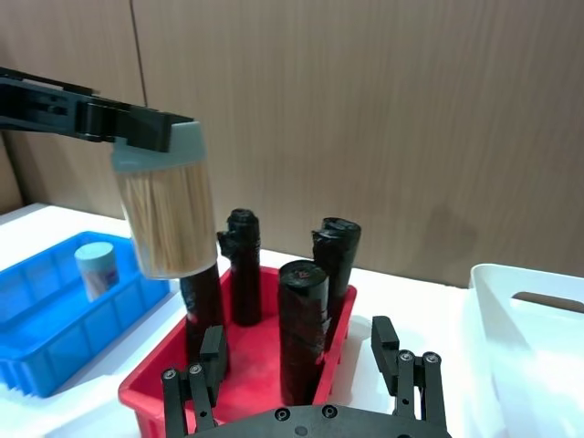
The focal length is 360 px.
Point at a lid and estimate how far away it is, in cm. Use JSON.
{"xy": [187, 150], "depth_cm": 18.4}
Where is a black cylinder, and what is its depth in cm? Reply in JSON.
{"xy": [240, 241], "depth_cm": 43.8}
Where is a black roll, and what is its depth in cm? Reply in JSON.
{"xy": [335, 241], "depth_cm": 40.5}
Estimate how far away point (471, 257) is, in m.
0.566
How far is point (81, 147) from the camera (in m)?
0.758
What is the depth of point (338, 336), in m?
0.381
